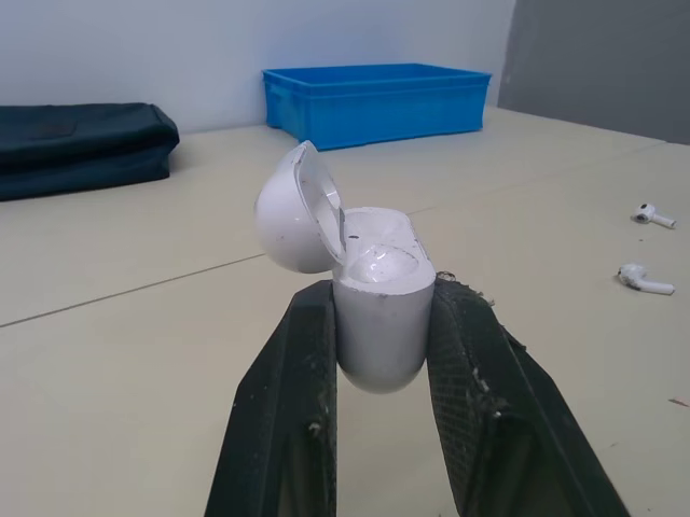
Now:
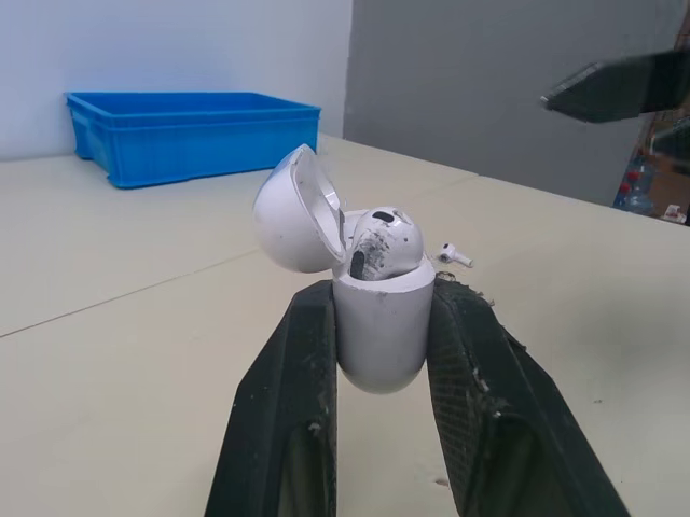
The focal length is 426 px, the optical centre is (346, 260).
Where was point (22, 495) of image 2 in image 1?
hidden
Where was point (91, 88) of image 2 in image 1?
[282, 65]
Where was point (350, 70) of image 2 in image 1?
[518, 35]
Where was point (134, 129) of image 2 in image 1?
[325, 97]
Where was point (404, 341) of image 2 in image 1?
on the gripper
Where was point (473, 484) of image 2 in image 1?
on the gripper
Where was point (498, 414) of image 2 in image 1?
on the gripper
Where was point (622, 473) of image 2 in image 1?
out of view
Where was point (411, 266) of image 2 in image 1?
moved
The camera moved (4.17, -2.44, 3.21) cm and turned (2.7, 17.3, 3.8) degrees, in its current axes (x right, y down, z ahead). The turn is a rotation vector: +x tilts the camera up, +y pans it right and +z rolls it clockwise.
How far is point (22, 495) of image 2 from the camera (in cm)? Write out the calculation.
Match in image 1: hidden, so can't triangulate
Estimated depth ≈ 15.8 cm
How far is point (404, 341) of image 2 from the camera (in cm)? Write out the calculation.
Match in image 1: it moves with the camera, so can't triangulate
Estimated depth ≈ 8.1 cm
